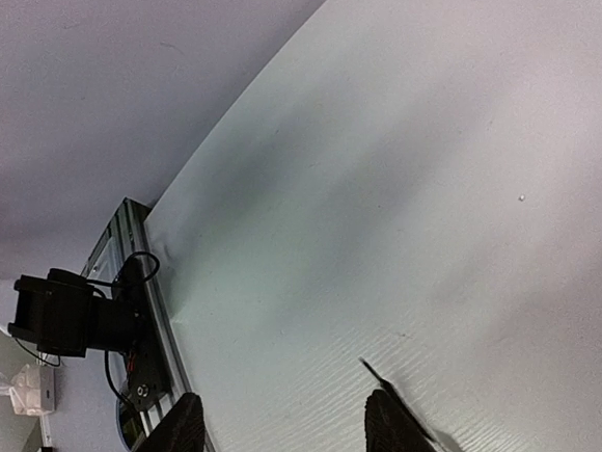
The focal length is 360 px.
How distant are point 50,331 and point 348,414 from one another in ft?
0.94

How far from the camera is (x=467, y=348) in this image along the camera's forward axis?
0.20 meters

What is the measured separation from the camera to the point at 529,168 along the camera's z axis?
20.1 cm

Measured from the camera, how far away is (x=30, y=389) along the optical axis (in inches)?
20.06

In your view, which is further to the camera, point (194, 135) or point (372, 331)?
point (194, 135)

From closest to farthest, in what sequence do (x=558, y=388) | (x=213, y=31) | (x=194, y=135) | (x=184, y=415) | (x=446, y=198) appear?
1. (x=184, y=415)
2. (x=558, y=388)
3. (x=446, y=198)
4. (x=213, y=31)
5. (x=194, y=135)

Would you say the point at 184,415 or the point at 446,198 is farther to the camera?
the point at 446,198

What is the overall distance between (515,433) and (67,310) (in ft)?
1.28

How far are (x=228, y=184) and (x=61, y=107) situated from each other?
241mm

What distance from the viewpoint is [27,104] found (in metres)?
0.33

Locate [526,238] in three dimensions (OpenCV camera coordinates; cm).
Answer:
(14.0, 0.8, 19.2)

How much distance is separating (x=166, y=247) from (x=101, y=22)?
290 mm

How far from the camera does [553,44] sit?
205mm

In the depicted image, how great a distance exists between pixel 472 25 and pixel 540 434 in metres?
0.31

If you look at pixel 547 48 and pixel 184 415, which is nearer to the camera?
pixel 184 415

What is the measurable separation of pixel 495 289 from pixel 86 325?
1.215 feet

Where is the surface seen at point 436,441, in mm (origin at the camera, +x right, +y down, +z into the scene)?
(86, 133, 185)

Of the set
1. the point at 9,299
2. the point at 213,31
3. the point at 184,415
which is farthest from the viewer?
the point at 213,31

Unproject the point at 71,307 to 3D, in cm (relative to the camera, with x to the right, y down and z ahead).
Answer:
(-23.2, 8.3, 30.5)

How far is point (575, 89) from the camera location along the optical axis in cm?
18.9

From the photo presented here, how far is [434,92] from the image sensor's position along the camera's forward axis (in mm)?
263

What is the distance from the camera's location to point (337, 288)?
26.6cm

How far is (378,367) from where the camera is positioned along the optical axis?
0.23 m
